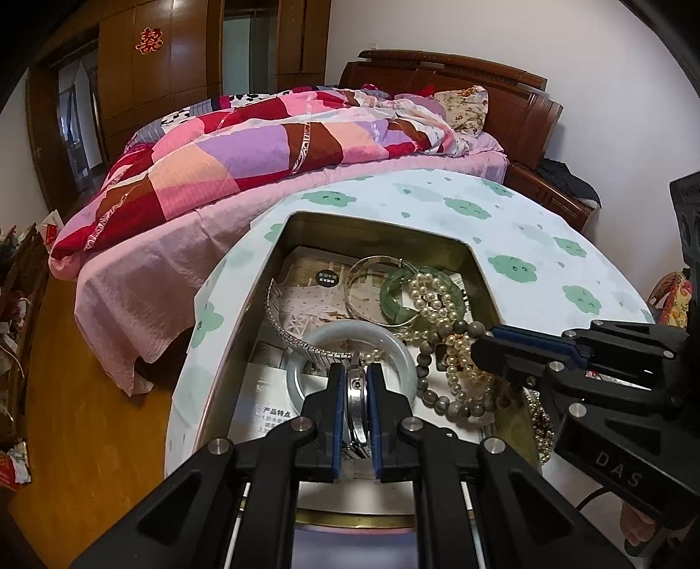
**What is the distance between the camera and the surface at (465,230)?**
0.298 m or so.

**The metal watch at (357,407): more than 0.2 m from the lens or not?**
Nope

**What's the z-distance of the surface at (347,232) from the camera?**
The surface at (347,232) sits about 0.211 m away.

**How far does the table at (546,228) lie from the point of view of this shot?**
About 0.331 m from the camera.

